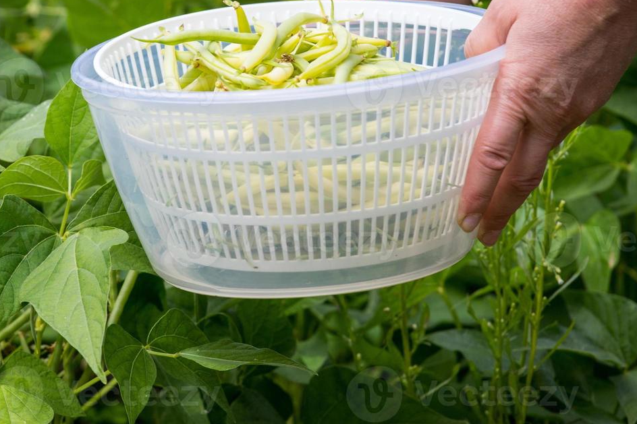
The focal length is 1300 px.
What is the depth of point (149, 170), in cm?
70.3
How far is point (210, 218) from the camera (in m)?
0.70
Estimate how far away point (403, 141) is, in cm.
68.0
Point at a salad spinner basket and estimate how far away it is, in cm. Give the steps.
Pixel: (295, 157)
Edges: (114, 175), (474, 139)
Span in the image = sqrt((474 - 114)^2 + (175 - 139)^2) = 362 px
Actual span: about 19.5 cm
Distance = focal length * actual span / span in the image = 1300 * 19.5 / 362 = 70.0 cm
